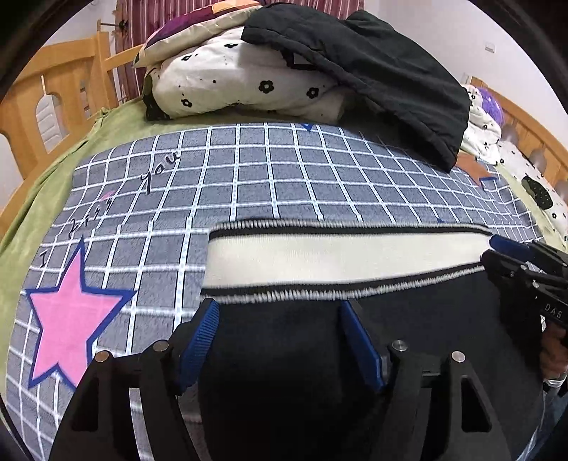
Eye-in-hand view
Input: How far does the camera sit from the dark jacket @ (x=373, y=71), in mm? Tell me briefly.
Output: The dark jacket @ (x=373, y=71) sits about 248 millimeters away.
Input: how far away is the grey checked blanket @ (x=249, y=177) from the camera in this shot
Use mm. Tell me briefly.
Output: It's 249 millimeters away.
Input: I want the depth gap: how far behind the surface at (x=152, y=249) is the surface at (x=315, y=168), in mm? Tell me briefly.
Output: The surface at (x=315, y=168) sits 92 millimeters further back.
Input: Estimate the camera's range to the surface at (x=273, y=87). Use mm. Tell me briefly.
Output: That's 317 millimeters.
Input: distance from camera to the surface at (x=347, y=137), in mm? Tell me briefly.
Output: Around 320 millimeters.
